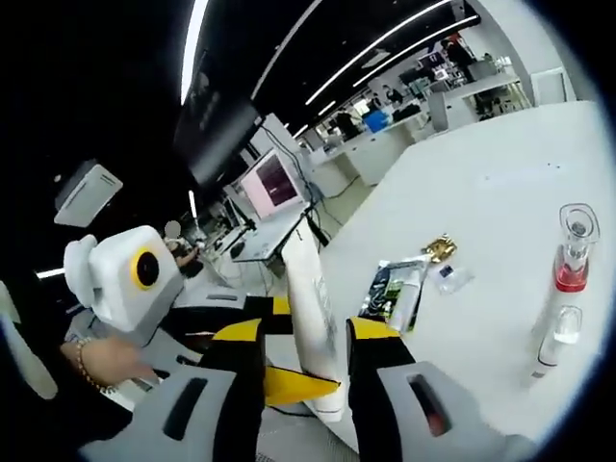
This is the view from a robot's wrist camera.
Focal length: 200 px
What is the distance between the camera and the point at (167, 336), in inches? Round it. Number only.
4

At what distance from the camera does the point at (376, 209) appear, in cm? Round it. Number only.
65

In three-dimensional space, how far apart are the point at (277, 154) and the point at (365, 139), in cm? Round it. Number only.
248

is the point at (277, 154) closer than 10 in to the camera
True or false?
False

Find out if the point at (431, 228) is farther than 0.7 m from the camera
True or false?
False

